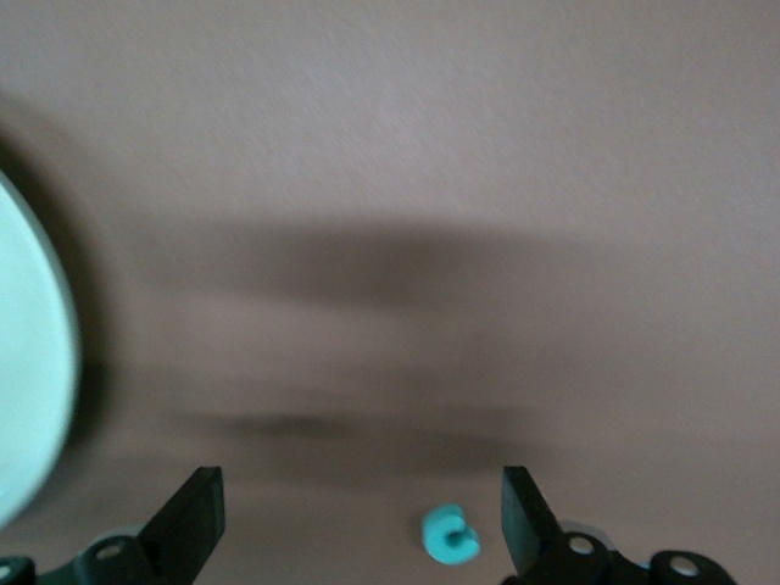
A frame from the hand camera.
What's the planar correction from the current tool axis to the green plate at pixel (29, 379)?
(A) right 13.2 cm, then down 2.9 cm
(B) left 13.2 cm, then up 2.9 cm
(C) right 13.2 cm, then up 2.9 cm
(D) left 13.2 cm, then down 2.9 cm
=> (B) left 13.2 cm, then up 2.9 cm
Please estimate how far the green plate at pixel (29, 379) lies ahead of the gripper tips along its pointing axis.
(A) 2.1 cm
(B) 3.1 cm
=> (A) 2.1 cm
